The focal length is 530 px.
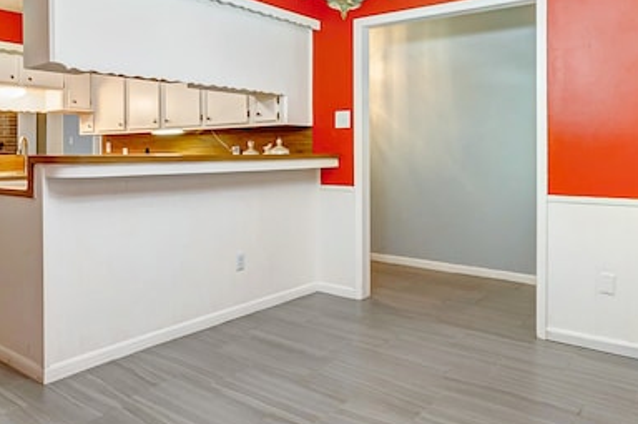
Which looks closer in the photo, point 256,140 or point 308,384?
point 308,384

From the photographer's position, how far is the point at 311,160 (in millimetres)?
3914

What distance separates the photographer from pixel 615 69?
2.90 metres

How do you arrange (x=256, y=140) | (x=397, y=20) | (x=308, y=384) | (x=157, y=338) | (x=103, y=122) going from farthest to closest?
(x=103, y=122) → (x=256, y=140) → (x=397, y=20) → (x=157, y=338) → (x=308, y=384)

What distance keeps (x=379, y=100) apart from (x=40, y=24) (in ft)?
11.2

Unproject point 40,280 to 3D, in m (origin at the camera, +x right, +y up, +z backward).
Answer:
(-1.36, -0.32, -2.61)

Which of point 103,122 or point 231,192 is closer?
point 231,192

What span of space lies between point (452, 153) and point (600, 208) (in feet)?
6.33

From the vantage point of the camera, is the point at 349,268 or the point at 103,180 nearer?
the point at 103,180

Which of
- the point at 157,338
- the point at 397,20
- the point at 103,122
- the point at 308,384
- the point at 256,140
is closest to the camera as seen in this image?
the point at 308,384

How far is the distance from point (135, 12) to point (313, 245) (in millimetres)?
2209

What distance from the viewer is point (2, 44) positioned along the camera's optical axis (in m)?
4.79

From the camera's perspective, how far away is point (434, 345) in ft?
10.4

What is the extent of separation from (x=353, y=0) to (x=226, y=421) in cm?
177

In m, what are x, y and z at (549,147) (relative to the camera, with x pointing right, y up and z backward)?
(1.39, 0.40, -3.18)

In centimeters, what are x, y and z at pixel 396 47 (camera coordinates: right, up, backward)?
(76, 164, -510)

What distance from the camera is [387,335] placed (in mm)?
3321

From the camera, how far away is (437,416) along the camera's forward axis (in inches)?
91.6

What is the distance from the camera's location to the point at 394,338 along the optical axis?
3.26 meters

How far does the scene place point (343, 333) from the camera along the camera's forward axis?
11.0 feet

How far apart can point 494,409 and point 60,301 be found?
2102mm

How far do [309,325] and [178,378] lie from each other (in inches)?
40.6

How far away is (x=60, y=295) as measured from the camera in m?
2.67
